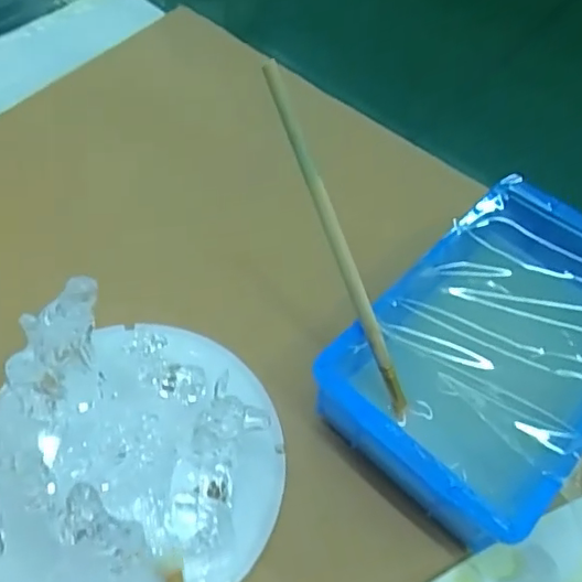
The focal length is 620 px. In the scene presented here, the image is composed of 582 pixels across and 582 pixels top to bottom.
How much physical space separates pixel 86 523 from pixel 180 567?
0.129 ft

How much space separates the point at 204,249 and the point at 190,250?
15mm

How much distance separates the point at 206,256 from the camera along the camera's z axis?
66.2 cm

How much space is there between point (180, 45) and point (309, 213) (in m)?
0.249

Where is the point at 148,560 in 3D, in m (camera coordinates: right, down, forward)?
(-0.054, 0.102, 0.235)

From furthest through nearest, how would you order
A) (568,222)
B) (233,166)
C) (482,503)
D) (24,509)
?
(233,166) → (568,222) → (24,509) → (482,503)

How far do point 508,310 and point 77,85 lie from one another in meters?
0.350

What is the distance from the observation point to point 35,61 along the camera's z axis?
1.325 feet

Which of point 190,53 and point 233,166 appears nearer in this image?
point 190,53

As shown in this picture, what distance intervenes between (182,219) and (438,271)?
40.2cm

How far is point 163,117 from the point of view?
50.7 cm

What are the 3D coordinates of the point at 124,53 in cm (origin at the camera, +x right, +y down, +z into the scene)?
(-11.4, -16.2, 42.6)

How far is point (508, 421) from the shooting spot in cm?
22.9

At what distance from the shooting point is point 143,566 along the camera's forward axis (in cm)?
23.4

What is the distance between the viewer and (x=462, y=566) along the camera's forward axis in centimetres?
24.6

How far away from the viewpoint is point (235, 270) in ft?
2.235

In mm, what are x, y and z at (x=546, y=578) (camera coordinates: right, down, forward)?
(101, 114, 247)

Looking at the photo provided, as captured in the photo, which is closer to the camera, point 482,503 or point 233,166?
point 482,503

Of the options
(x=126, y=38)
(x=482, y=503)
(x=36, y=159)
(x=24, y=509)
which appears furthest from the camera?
(x=36, y=159)

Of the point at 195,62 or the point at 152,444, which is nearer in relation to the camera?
the point at 152,444

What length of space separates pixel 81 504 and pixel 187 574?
0.049 m

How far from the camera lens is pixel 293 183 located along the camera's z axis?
2.005ft

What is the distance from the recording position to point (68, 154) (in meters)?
0.523
